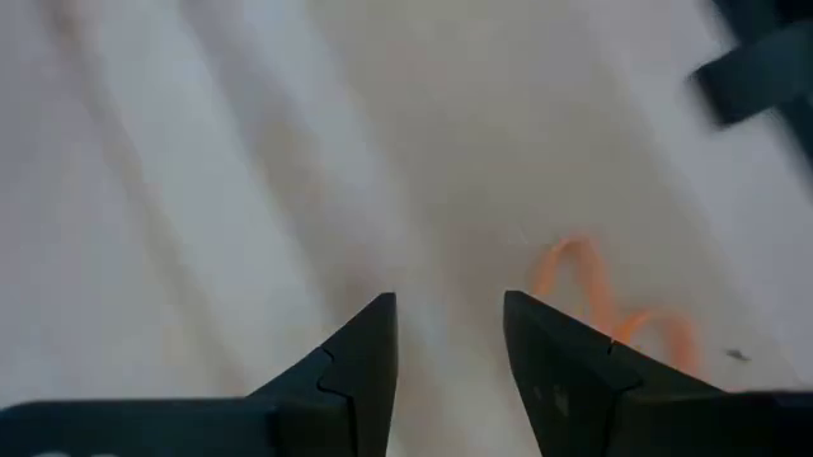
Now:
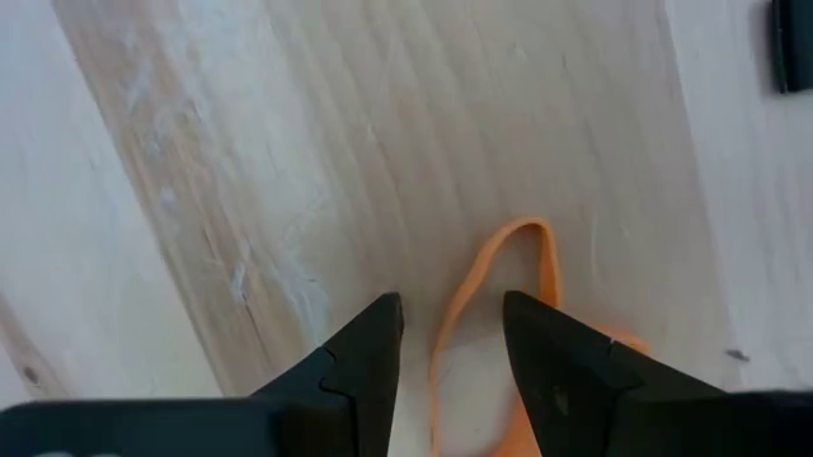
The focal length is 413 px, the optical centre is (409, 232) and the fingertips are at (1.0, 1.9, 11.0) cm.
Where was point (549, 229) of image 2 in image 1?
[588, 242]
